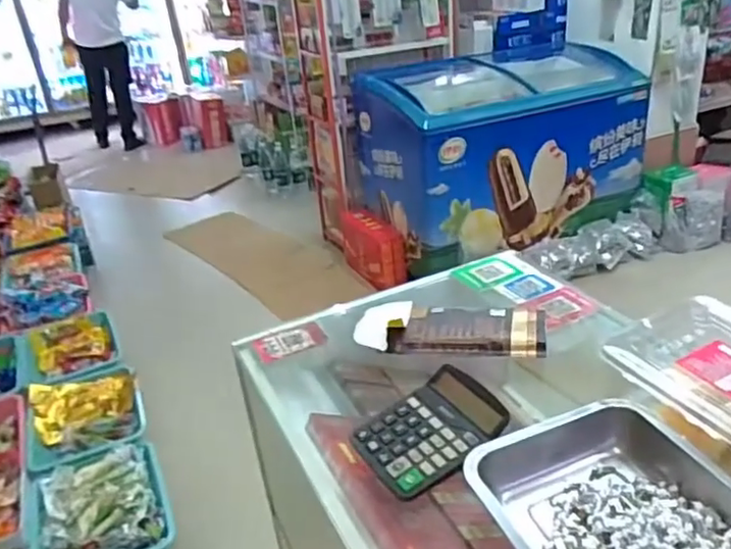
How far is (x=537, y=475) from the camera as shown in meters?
0.601

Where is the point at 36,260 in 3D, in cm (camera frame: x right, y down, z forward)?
(-127.0, -5.3, 256.4)

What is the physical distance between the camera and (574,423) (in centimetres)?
62.2

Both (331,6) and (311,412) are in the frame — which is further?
(331,6)

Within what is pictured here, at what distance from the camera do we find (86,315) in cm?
230.7

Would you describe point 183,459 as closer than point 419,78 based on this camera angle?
Yes

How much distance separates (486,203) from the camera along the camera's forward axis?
8.379ft

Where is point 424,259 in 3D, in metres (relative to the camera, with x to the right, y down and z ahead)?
(0.257, -0.063, 2.649)

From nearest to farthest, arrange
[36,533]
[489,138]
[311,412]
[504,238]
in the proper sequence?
[311,412] → [36,533] → [489,138] → [504,238]

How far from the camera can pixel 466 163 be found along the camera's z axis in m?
2.443

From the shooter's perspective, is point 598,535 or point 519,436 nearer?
point 598,535

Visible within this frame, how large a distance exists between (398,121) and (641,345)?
182.8 centimetres

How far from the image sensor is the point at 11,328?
2203mm

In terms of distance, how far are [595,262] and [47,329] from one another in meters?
2.172

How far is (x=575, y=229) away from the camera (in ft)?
9.247

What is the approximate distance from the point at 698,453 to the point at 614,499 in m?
0.090

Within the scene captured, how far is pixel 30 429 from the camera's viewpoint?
5.844 feet

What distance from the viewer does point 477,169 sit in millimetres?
2467

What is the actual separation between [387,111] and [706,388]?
6.463 ft

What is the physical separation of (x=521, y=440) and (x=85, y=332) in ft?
6.557

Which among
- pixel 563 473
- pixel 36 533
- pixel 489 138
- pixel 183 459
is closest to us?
pixel 563 473

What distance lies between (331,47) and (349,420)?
6.973 feet

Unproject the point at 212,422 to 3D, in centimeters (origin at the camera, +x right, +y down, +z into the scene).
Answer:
(-47.5, 46.8, 202.2)
